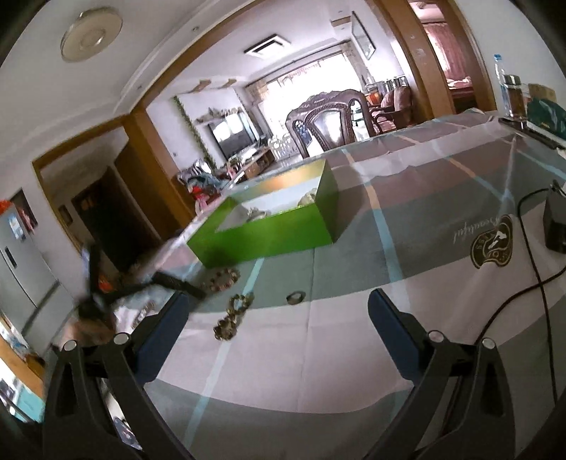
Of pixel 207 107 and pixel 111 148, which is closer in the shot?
pixel 111 148

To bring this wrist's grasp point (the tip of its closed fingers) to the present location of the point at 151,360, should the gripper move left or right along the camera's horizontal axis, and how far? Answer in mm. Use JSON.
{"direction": "left", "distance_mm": 53}

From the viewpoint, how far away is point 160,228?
12.796ft

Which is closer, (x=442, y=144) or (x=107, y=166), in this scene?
(x=442, y=144)

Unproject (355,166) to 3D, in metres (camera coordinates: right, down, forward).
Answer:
(0.183, -0.154, 0.491)

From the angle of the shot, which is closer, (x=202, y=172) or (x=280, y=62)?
(x=202, y=172)

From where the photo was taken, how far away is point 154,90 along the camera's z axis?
7.514 ft

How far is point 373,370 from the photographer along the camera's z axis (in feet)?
0.472

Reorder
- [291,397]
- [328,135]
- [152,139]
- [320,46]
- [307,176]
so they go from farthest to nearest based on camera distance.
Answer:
[320,46]
[152,139]
[328,135]
[307,176]
[291,397]

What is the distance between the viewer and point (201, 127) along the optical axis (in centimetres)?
387.3

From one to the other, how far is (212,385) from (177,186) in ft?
11.429

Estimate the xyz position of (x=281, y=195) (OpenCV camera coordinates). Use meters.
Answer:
(0.004, -0.081, 0.512)

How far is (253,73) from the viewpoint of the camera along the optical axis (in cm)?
468.4

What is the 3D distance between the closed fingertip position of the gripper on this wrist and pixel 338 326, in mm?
110

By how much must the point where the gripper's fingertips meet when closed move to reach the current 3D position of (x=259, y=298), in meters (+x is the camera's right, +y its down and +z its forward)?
(-0.030, 0.058, 0.164)

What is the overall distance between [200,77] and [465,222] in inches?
184.05

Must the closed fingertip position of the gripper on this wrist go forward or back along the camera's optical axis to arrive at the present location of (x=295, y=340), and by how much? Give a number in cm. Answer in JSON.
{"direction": "forward", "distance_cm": 8.0}

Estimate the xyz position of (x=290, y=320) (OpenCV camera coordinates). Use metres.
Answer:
(0.013, 0.104, 0.236)

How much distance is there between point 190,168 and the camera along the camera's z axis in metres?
3.437

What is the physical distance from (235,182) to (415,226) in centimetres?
361.5

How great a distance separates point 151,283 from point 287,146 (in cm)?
497.4

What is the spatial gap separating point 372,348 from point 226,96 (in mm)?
5999

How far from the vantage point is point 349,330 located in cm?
19.0

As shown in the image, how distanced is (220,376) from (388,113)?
9.209 ft

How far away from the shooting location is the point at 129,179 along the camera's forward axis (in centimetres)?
341.8

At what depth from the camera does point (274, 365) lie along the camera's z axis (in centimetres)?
19.3

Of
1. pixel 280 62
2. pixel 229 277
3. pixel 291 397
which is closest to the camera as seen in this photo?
pixel 291 397
